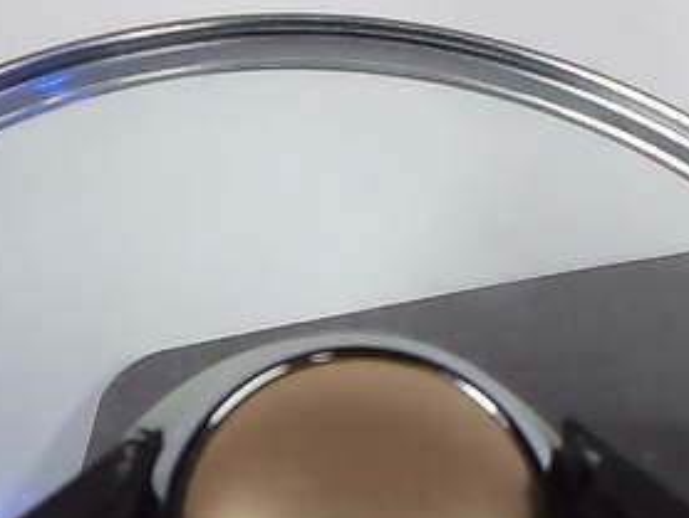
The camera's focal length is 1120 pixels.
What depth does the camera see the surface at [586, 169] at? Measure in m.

0.696 m.

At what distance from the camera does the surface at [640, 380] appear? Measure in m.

0.682 m.

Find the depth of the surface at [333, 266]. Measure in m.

0.793 m.

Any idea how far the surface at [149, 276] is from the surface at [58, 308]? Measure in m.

0.075 m.

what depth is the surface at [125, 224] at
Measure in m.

0.803 m.

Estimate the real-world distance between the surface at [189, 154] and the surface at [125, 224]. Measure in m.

0.082 m.

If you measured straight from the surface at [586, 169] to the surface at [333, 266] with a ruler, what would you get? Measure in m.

0.195 m.

